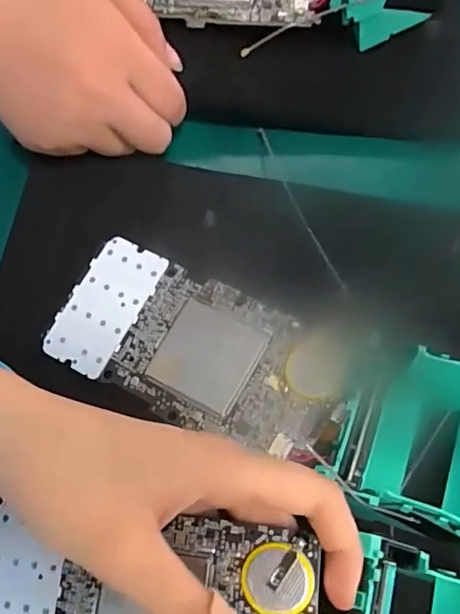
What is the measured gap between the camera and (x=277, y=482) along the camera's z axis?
164 millimetres

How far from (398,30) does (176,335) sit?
216 millimetres

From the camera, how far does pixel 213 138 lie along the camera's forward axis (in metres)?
0.31

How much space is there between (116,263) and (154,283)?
0.074 feet

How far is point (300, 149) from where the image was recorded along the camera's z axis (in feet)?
1.01

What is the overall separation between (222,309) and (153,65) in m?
0.12

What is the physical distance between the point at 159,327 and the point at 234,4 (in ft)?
0.62

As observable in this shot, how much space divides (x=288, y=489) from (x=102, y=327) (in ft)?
0.38

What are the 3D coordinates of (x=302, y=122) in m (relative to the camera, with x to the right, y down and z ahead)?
(0.036, -0.095, 0.306)

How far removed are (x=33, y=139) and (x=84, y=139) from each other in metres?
0.02

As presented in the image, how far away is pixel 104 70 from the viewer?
236 millimetres

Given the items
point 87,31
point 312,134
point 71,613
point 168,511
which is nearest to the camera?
point 168,511

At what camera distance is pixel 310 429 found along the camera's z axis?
20.9cm

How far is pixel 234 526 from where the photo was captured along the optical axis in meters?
0.18

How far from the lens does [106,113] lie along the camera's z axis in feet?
0.82

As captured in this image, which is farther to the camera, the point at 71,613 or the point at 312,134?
the point at 312,134

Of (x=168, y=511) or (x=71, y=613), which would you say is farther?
(x=71, y=613)

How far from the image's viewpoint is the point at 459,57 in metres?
0.34

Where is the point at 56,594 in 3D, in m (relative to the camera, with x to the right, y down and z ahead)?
(-0.067, 0.111, 0.178)

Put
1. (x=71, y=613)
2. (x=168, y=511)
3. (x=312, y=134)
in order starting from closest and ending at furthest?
(x=168, y=511) → (x=71, y=613) → (x=312, y=134)

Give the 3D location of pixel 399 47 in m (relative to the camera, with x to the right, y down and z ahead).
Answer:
(0.091, -0.140, 0.328)

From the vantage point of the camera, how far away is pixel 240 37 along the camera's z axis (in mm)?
307
